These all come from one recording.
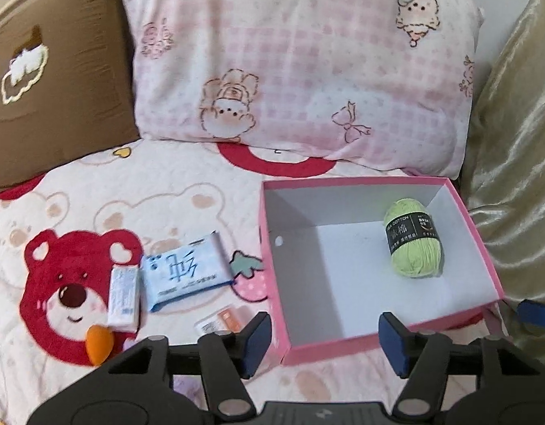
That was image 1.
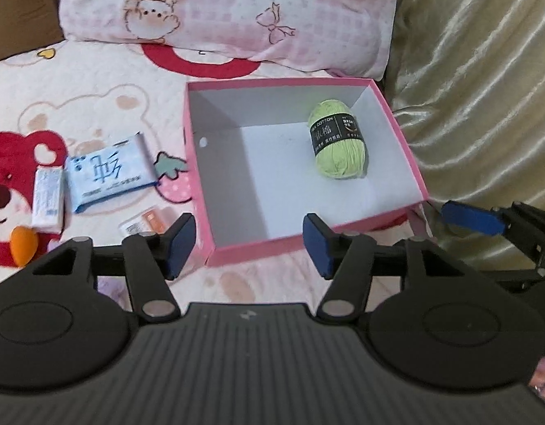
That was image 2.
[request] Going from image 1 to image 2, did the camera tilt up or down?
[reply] Down.
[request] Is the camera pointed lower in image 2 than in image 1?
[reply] Yes.
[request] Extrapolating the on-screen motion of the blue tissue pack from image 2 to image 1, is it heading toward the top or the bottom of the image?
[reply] The bottom.
